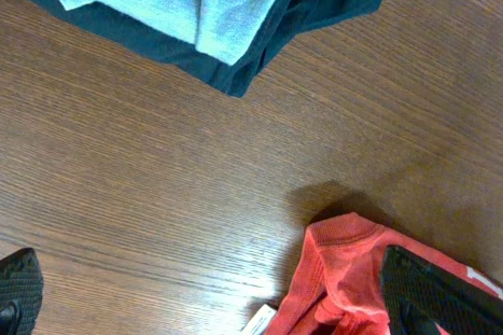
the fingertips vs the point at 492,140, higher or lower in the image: Lower
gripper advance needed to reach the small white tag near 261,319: 12 cm
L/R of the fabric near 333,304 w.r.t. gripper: Right
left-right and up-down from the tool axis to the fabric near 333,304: Right 9 cm, down 15 cm
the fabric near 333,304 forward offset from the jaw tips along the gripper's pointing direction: 11 cm
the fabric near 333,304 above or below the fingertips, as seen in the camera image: Below
